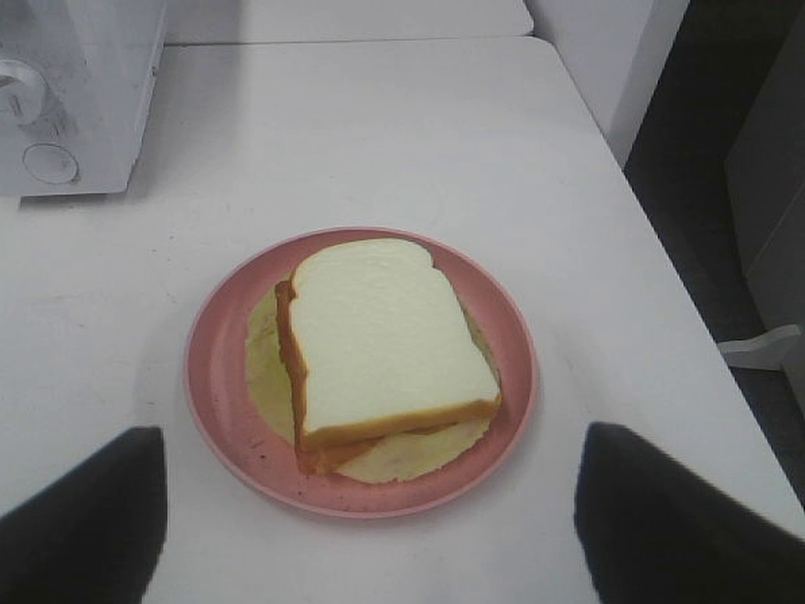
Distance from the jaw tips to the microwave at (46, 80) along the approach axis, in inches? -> approx. 14.1 inches
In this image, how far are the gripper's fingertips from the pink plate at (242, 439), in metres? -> approx. 0.276 metres
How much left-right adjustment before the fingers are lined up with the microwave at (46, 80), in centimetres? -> 20.0 centimetres to the left
